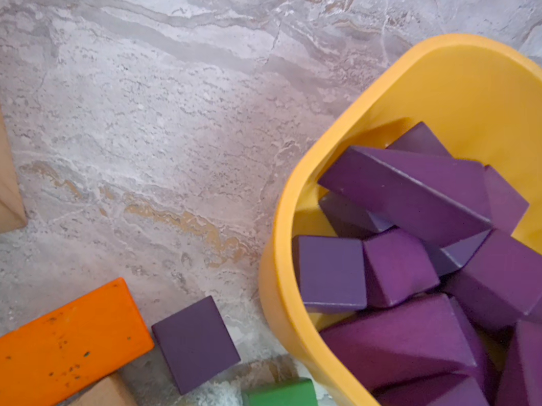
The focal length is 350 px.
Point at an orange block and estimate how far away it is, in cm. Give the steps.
Position in the image: (47, 360)
Opposite edges: (39, 318), (77, 392)
Span in the image = √((77 - 39)² + (392 - 318)²) = 83 px
Real span ≈ 2.9 cm
Depth = focal length · real span / span in the image = 350 · 2.9 / 83 = 12.2 cm
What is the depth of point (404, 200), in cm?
14.0
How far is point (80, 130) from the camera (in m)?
0.18
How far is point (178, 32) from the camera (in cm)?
20.4
